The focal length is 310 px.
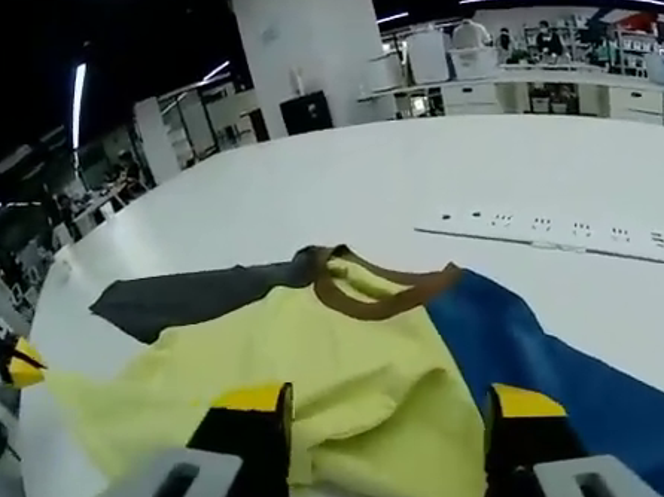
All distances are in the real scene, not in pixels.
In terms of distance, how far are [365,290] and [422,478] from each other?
0.16m

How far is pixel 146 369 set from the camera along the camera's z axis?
9.76 inches

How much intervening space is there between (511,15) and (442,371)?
647.5 cm

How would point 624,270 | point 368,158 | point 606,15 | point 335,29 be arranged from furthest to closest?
point 606,15 → point 335,29 → point 368,158 → point 624,270

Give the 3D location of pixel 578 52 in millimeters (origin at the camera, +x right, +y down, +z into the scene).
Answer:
(3703, -3119, 3042)

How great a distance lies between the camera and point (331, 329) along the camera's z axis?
0.765ft

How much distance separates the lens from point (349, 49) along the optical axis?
235.2cm

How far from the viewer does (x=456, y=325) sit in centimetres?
19.0

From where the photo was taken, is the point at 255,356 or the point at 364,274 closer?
the point at 255,356

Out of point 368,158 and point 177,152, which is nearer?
point 368,158

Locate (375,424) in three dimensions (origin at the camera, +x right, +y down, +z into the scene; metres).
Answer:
(0.018, 0.085, 0.133)

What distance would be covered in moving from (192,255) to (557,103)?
4.42 m

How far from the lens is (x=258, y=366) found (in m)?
0.22

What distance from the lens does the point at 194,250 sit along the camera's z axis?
0.48 m

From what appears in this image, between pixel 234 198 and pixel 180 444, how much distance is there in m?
0.56

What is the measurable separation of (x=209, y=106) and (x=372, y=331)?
6.46 m

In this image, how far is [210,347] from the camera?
25.7 cm

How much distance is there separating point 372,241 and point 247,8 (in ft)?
10.55

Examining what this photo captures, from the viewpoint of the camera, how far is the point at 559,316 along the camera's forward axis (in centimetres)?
17.1

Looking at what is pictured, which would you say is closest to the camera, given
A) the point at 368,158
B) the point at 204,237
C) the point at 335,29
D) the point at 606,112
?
the point at 204,237

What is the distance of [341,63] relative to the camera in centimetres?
234.0

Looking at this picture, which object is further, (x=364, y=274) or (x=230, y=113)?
(x=230, y=113)

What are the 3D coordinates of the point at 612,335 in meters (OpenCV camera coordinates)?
(0.177, 0.060, 0.137)
